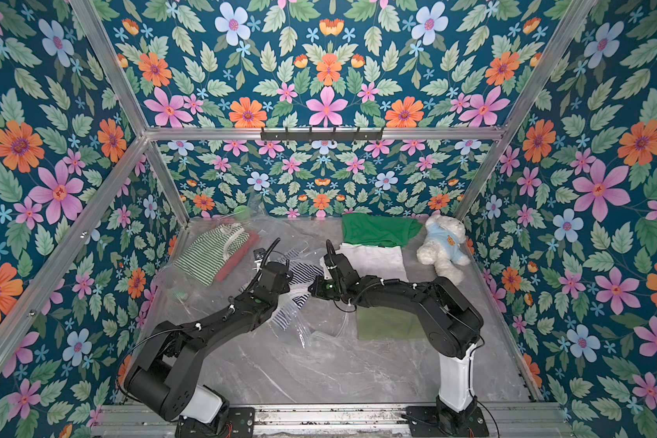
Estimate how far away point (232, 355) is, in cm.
86.7
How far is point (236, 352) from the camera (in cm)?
88.0
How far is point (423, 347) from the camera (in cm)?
88.3
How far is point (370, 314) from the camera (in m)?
0.939
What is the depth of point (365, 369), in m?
0.842
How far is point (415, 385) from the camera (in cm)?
81.5
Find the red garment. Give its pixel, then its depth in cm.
(241, 250), 106.2 cm
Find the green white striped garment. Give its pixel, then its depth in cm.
(202, 259), 103.9 cm
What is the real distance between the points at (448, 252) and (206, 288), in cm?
87.2
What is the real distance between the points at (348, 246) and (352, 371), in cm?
45.9
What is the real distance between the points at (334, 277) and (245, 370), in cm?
38.3
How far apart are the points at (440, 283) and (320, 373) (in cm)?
46.7
